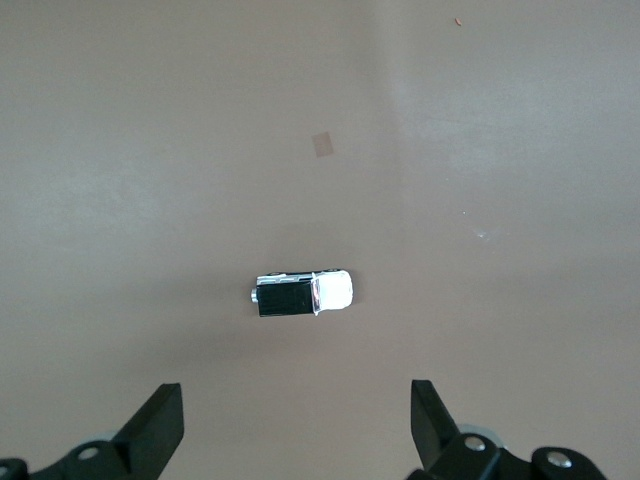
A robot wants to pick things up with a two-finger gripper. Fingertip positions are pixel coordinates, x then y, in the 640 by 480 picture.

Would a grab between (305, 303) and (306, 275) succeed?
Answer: No

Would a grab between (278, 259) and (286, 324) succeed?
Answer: Yes

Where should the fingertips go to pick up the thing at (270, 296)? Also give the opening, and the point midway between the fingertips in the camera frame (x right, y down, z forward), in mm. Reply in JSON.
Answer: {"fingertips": [[305, 320], [306, 257]], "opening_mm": 87, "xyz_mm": [-23, 61, 520]}

